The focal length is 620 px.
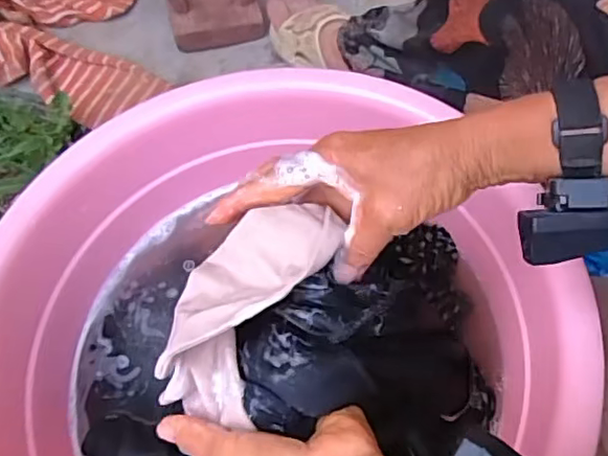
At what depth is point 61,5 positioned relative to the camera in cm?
86.7

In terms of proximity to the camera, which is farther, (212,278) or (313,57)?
(313,57)

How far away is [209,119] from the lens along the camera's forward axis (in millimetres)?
584

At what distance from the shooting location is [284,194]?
0.38 metres

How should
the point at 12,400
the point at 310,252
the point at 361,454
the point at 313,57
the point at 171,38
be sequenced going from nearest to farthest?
the point at 361,454 → the point at 310,252 → the point at 12,400 → the point at 313,57 → the point at 171,38

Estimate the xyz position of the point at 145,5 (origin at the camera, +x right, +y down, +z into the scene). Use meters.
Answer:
(-0.220, -0.311, 0.880)

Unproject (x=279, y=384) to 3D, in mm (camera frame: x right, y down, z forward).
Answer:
(-14, 89, 356)

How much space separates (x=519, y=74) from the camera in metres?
0.46

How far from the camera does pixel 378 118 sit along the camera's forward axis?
0.57m

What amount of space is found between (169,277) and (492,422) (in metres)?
0.33

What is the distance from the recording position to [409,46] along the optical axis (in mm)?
598

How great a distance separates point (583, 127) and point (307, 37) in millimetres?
497

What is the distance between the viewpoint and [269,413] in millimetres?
352

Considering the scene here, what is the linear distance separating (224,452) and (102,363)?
291 mm

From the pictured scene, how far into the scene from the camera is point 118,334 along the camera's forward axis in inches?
23.79

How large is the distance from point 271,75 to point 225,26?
28.2 centimetres

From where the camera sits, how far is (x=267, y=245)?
371mm

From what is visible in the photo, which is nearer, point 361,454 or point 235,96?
point 361,454

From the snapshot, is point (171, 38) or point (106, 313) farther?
point (171, 38)

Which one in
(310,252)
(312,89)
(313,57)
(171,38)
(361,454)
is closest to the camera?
(361,454)

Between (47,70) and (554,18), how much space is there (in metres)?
0.64

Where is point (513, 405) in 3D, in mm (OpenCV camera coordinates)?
(171, 145, 505)
